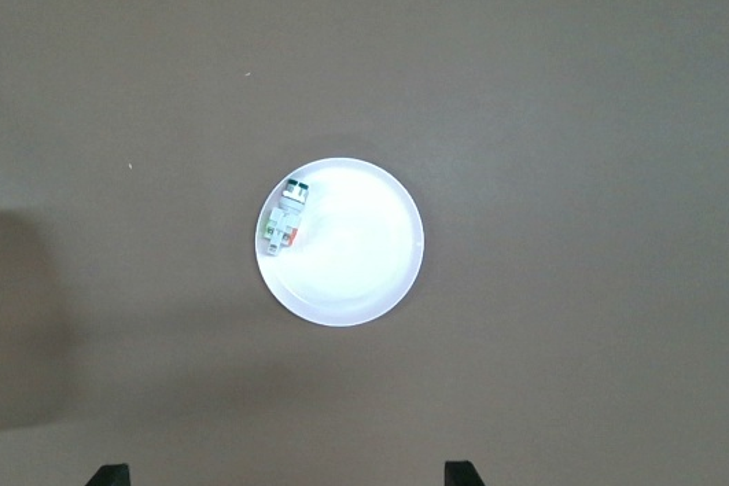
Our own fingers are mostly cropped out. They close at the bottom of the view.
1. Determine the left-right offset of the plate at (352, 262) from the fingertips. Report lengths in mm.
Maybe 48 millimeters right.
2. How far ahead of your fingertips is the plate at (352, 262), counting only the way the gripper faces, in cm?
The plate at (352, 262) is 44.0 centimeters ahead.
